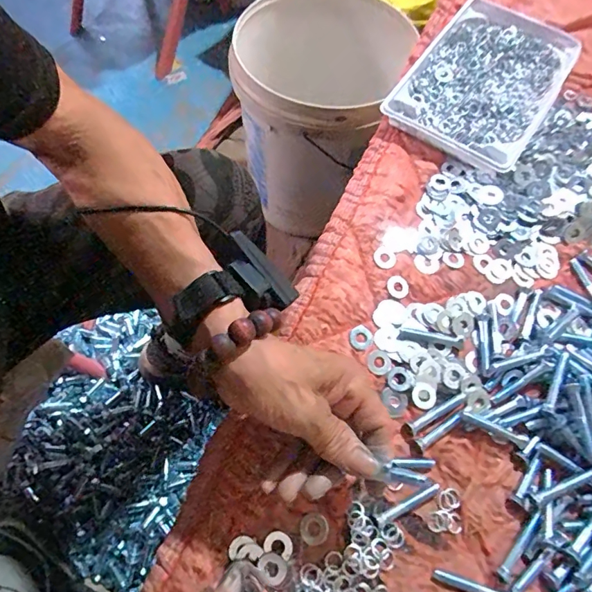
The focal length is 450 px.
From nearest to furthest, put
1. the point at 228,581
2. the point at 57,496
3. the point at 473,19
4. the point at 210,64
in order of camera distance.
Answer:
1. the point at 228,581
2. the point at 473,19
3. the point at 57,496
4. the point at 210,64

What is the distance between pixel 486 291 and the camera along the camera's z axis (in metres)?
0.428

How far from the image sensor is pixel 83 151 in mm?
331

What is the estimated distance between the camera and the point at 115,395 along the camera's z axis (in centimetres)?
78.3

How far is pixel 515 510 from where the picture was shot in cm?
35.2

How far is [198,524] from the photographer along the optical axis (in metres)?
0.346

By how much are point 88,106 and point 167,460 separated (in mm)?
559

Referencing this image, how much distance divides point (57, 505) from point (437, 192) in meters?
0.677

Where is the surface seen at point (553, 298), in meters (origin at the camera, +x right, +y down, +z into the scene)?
(0.240, 0.002, 0.423)

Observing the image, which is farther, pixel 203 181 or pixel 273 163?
pixel 273 163

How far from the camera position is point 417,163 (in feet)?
1.565

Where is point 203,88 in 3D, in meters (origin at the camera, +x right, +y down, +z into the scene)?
(-0.240, -0.538, 1.133)

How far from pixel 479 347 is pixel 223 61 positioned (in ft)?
3.290

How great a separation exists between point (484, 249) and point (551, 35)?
0.288 meters

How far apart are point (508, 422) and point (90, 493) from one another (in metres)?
0.597

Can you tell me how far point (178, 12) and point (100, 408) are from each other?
2.898 feet

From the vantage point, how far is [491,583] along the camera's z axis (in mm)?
334

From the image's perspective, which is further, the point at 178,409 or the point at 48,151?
the point at 178,409

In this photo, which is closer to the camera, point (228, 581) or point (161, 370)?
point (228, 581)

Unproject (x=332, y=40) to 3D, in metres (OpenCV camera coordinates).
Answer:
(0.070, -0.492, 0.846)

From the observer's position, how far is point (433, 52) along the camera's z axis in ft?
1.699

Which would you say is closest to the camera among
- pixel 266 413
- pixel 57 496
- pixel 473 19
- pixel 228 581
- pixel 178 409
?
pixel 266 413

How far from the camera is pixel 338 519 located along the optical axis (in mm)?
342
